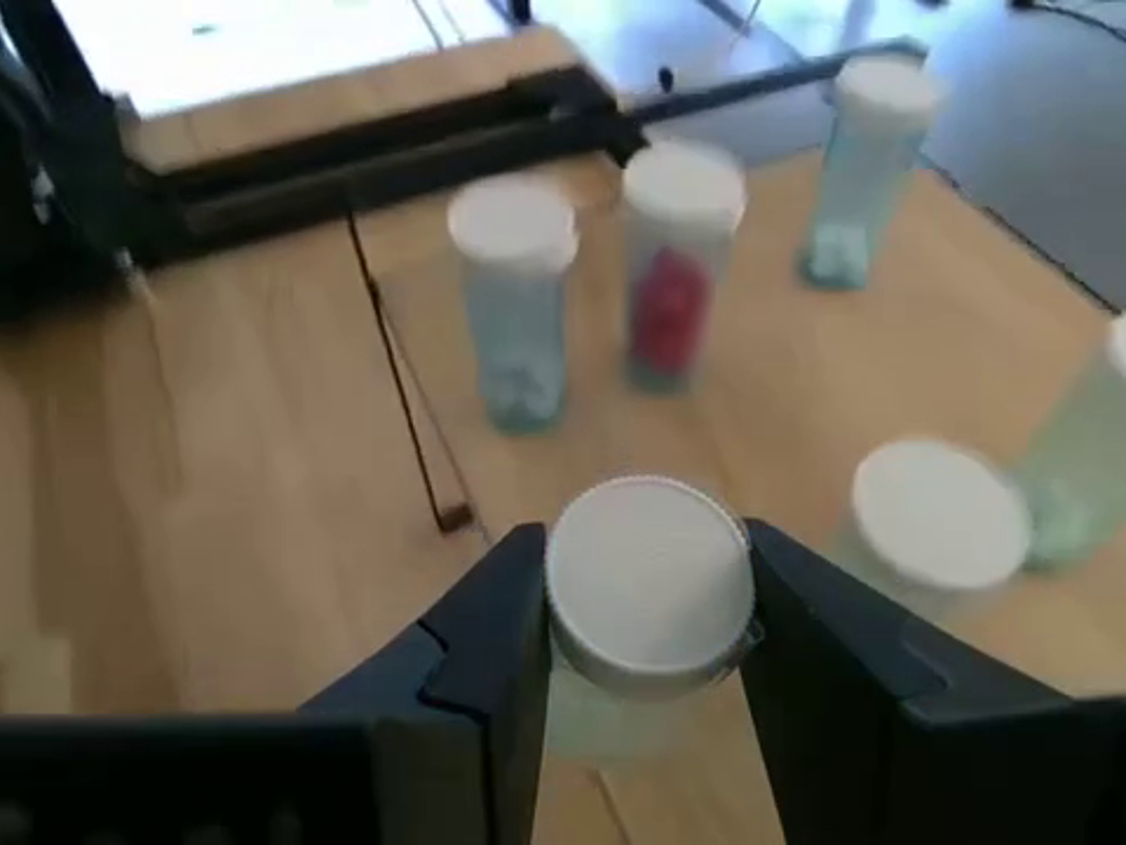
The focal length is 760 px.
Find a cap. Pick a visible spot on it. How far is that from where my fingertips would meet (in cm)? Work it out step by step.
Where the fingertips would meet: pixel (648, 553), depth ≈ 10.9 cm
Cap: pixel (648, 559), depth ≈ 9.3 cm
Ahead = object depth - fingertip depth = 9.3 - 10.9 = -1.6 cm
Right of the fingertips ≈ -0.1 cm
Down from the fingertips ≈ -0.2 cm
Straight-line distance = √(ahead² + right² + down²) = √((-1.6)² + (-0.1)² + (-0.2)²) = 1.6 cm
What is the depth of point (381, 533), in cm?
34.9
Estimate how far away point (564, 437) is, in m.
0.198
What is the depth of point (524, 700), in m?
0.077
